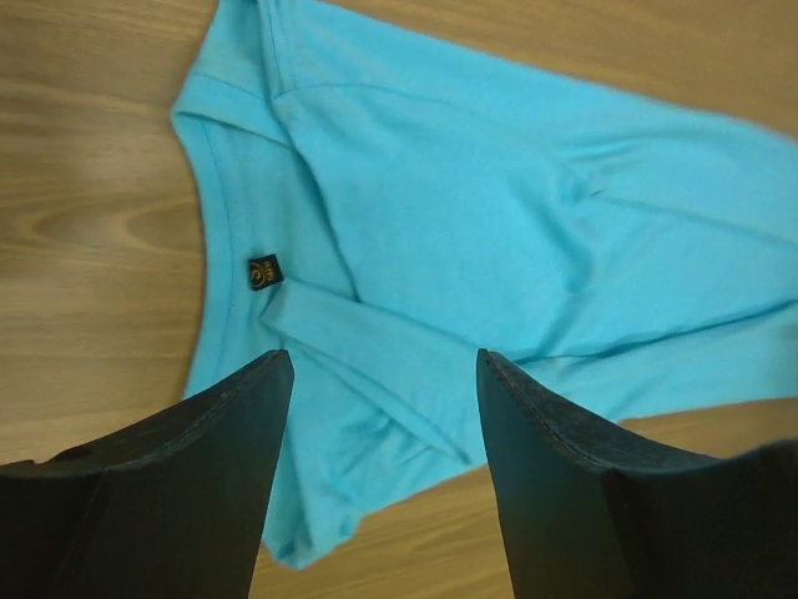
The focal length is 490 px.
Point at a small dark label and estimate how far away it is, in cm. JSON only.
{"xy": [264, 268], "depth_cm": 24.8}
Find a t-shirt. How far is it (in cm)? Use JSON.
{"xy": [447, 200], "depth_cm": 29.0}
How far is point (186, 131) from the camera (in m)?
0.228
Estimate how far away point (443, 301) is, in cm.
30.1
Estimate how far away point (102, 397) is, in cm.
23.6
